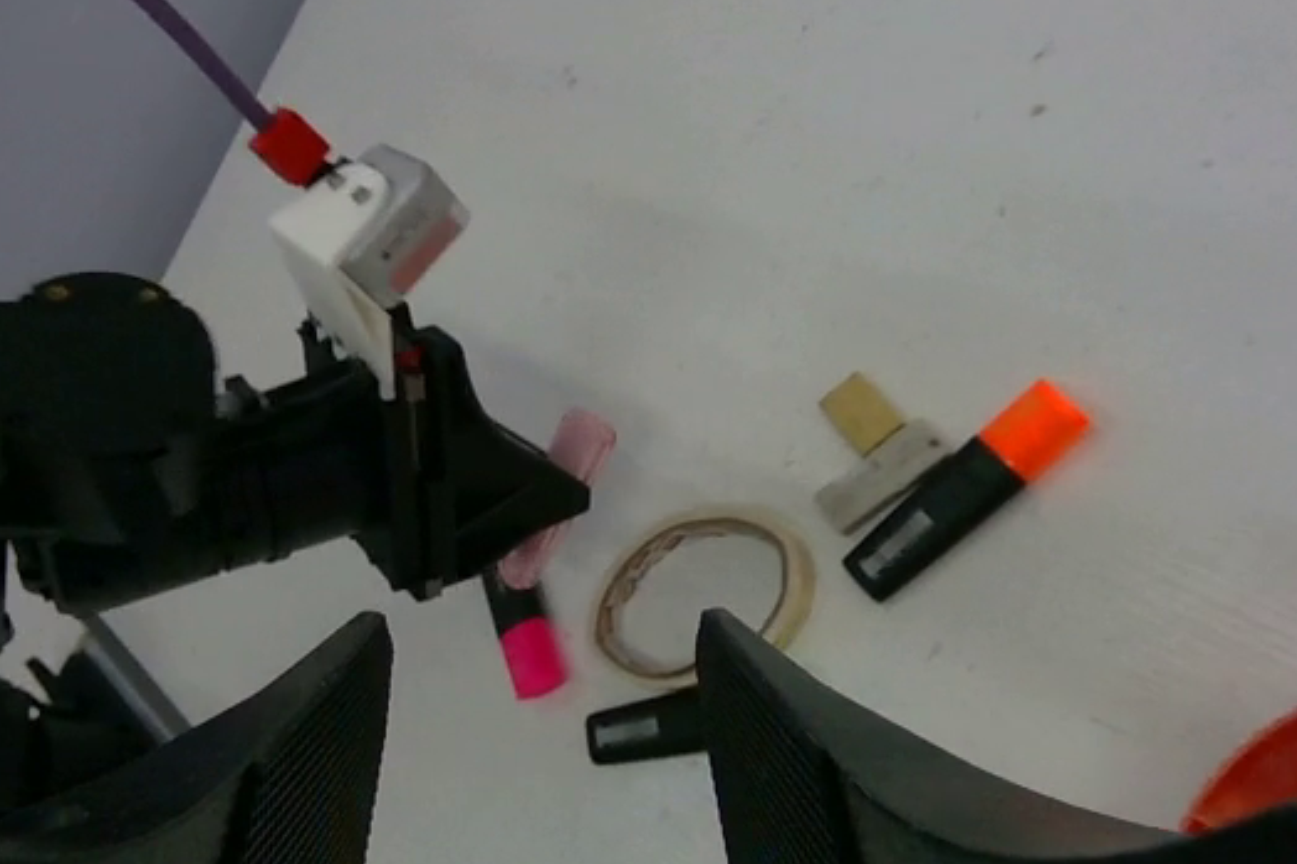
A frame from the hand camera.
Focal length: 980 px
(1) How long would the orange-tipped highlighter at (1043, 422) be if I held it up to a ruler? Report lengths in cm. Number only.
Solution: 10
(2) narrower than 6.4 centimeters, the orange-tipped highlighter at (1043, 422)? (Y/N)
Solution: Y
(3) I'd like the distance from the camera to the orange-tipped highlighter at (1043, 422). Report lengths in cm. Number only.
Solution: 36
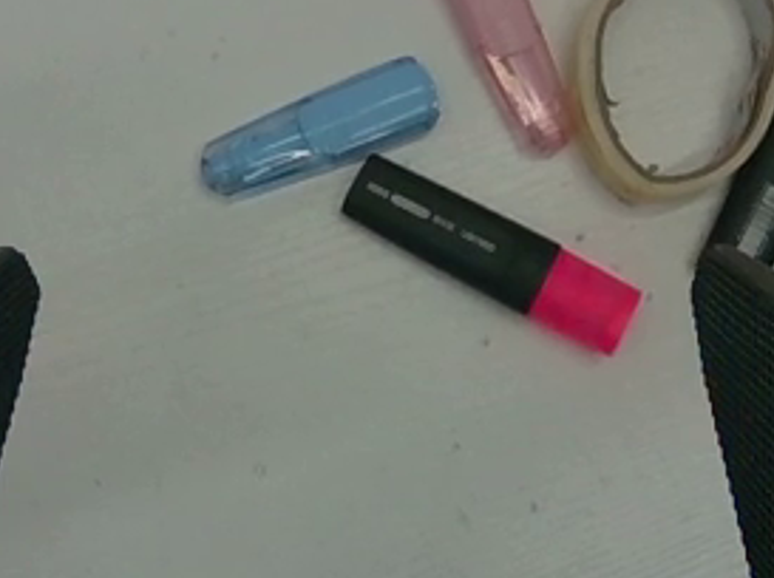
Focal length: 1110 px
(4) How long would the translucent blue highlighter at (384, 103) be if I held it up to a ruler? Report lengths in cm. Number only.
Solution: 9
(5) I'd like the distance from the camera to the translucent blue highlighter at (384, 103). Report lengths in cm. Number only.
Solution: 38
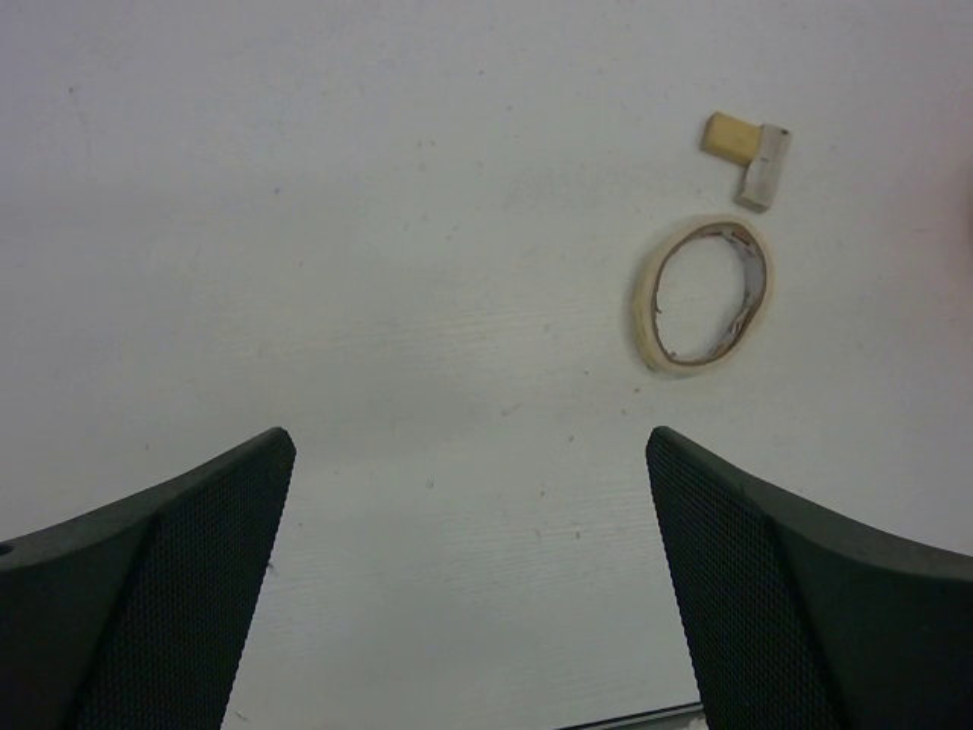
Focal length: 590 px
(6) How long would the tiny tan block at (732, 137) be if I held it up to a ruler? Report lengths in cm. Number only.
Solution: 4
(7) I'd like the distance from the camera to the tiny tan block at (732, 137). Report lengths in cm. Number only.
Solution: 37
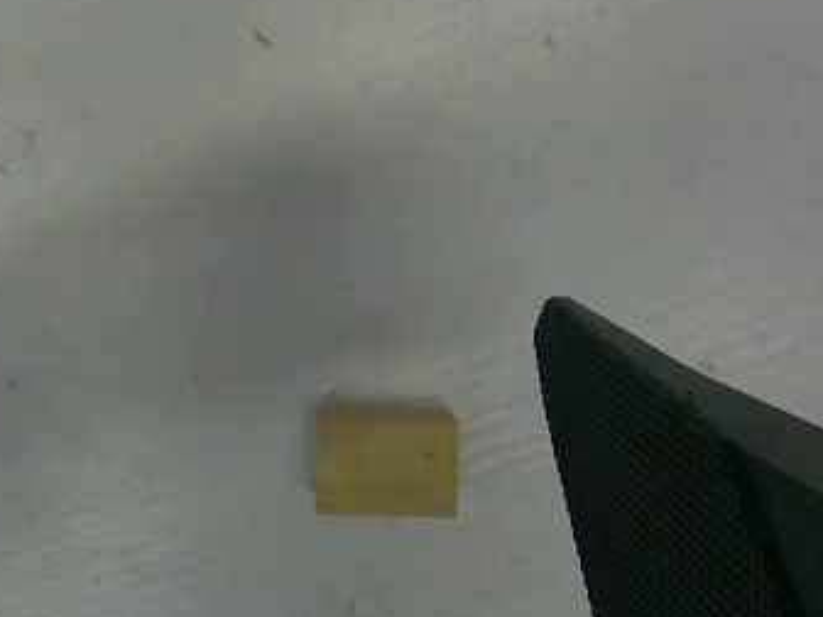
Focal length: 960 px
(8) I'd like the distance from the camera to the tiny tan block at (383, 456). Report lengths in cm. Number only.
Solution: 21
